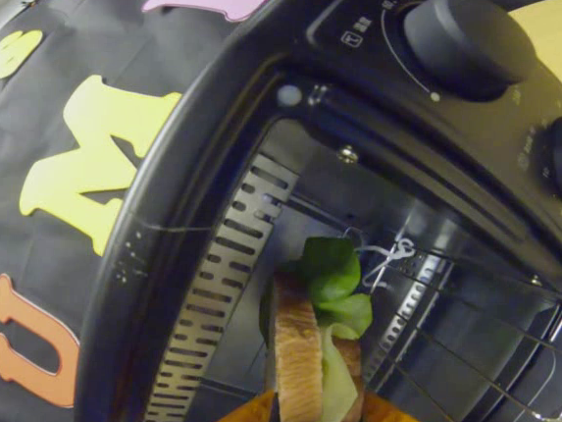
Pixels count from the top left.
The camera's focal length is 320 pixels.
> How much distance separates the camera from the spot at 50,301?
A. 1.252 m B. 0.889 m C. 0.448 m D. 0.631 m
C
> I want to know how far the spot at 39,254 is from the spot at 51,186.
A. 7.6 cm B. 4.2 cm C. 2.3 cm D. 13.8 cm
D
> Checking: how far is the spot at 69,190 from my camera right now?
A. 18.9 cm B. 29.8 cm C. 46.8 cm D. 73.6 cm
C
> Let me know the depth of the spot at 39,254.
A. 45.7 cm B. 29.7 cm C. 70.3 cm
A
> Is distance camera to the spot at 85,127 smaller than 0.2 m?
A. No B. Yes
A
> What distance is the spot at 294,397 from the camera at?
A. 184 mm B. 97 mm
B
